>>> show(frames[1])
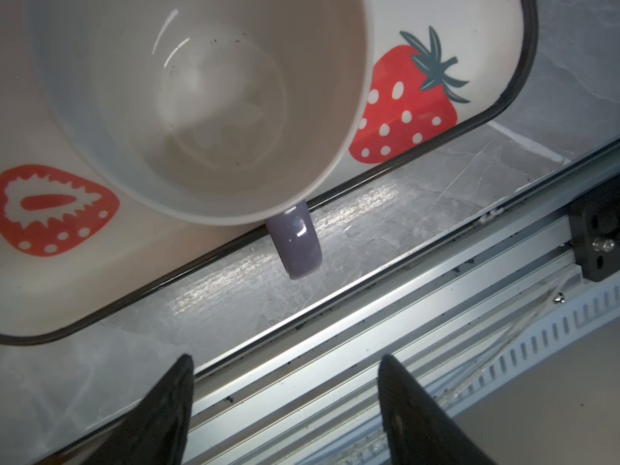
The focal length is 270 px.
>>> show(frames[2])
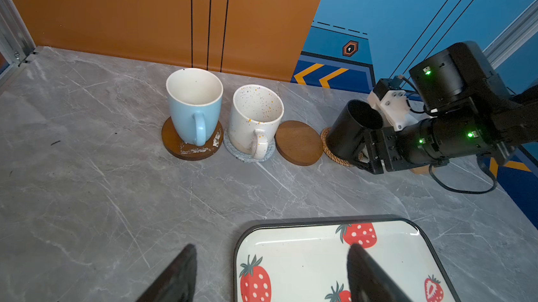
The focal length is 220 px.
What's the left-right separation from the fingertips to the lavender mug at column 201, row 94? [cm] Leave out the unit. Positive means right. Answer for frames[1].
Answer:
-4.3
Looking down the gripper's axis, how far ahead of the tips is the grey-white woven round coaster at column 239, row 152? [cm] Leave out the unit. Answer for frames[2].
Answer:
29.3
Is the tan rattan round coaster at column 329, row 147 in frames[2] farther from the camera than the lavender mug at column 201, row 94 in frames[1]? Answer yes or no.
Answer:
yes
